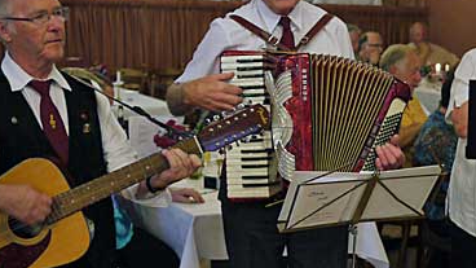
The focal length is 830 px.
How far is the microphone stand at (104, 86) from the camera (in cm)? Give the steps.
Edge pixels: (66, 67), (182, 139)
Real size ≈ 39.9 cm
Apparent size = √((182 − 66)² + (139 − 67)²) = 137 px
Distance from the camera = focal length × real size / apparent size = 830 × 39.9 / 137 = 241.7 cm
